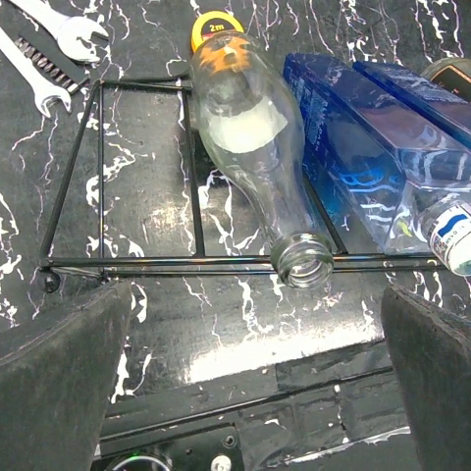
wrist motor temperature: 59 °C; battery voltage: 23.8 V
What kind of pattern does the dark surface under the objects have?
Black marble with white veins
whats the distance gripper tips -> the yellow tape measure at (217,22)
388 mm
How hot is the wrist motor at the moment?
The wrist motor is at 59 °C.
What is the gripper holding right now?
Nothing, it's empty
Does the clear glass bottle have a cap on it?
No, the mouth of the glass bottle is open.
